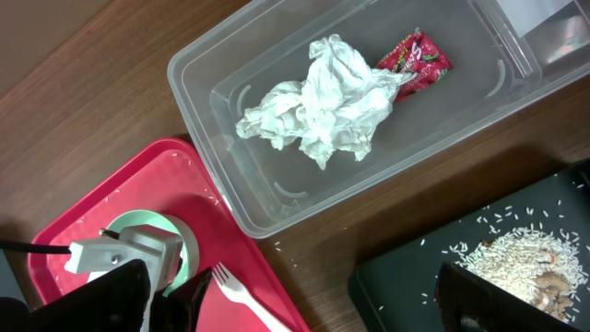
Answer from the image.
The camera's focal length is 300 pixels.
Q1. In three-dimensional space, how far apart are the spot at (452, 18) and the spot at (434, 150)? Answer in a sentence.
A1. The distance separating the spot at (452, 18) and the spot at (434, 150) is roughly 0.160 m.

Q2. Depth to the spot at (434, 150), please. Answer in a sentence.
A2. The distance from the camera to the spot at (434, 150) is 0.261 m.

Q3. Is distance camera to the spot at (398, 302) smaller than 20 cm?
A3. No

